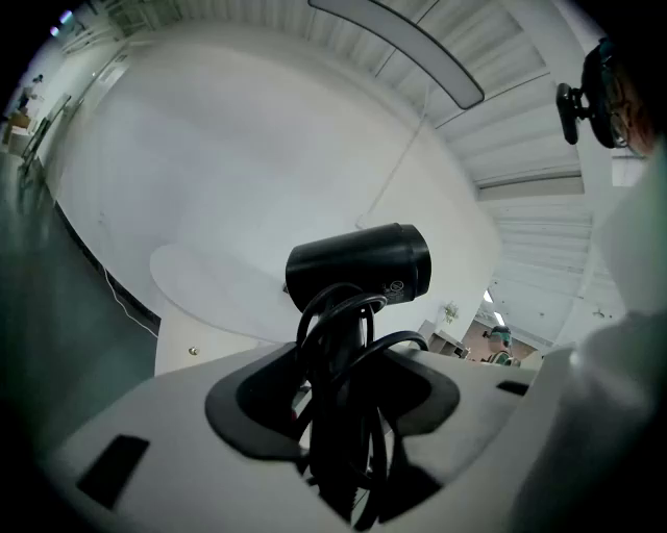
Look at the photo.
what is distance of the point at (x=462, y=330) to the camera approx. 1.581 m
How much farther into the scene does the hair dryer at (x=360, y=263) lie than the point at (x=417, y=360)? approx. 0.053 m
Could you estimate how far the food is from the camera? I can't tell, because I don't see any food.
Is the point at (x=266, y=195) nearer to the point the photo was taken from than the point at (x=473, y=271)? yes
